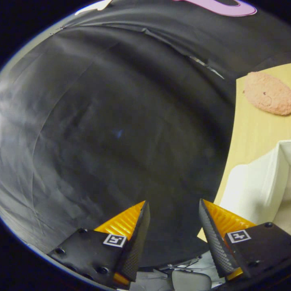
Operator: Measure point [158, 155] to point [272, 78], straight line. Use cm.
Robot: Around 47.8 cm, point to point.
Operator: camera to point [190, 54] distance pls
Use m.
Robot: Somewhere near 0.484 m.
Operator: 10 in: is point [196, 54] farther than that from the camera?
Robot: yep
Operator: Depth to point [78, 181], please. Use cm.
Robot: It's about 37.0 cm away.
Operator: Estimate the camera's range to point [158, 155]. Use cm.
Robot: Around 45.4 cm.
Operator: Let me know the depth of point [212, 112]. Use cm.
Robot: Close to 52.0 cm.
